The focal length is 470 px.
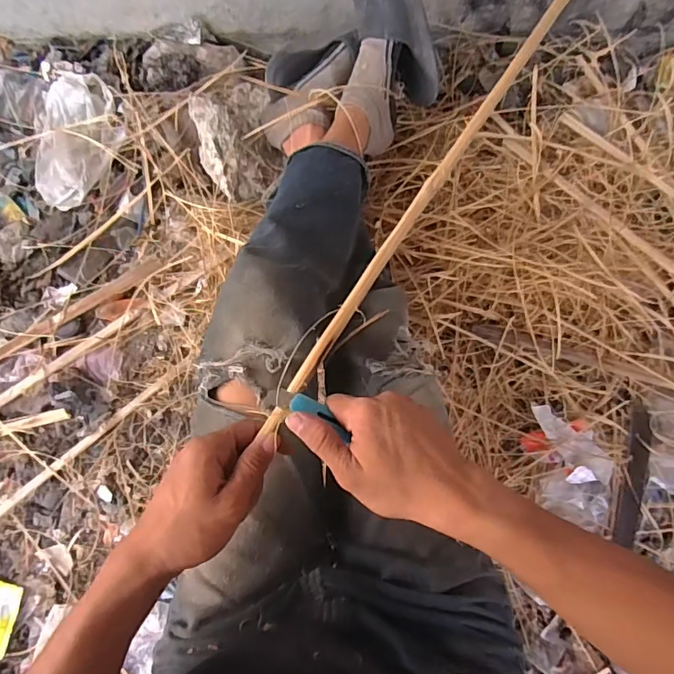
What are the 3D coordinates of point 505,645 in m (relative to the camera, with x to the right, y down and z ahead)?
(0.164, 0.301, 0.428)

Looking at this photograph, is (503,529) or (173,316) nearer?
(503,529)

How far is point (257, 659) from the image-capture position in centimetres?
36.0

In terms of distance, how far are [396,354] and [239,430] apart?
0.27 meters

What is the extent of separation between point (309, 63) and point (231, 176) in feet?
0.75

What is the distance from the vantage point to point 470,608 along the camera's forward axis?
1.399ft

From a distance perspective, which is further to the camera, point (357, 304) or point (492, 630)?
point (492, 630)

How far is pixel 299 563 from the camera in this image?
1.470ft

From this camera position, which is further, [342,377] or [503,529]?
[342,377]

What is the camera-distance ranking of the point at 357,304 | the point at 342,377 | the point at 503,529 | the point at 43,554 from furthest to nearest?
the point at 43,554 → the point at 342,377 → the point at 357,304 → the point at 503,529

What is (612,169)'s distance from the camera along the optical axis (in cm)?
90.4

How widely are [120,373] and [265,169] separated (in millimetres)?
439

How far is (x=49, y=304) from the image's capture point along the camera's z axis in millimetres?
847

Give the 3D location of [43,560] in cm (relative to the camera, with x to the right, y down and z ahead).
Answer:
(-46.8, 35.9, 71.9)

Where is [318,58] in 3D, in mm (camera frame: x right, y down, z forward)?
(-32, -460, 860)

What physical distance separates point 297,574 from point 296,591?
0.01 m

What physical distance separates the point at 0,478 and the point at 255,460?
654mm

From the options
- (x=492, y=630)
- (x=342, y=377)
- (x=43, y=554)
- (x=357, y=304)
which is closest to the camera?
(x=357, y=304)

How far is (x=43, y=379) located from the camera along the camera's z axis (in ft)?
2.58

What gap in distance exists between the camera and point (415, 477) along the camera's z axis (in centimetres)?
33.7

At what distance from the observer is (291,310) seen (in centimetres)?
52.9

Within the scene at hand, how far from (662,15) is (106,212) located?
3.611ft

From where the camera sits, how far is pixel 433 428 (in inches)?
14.17
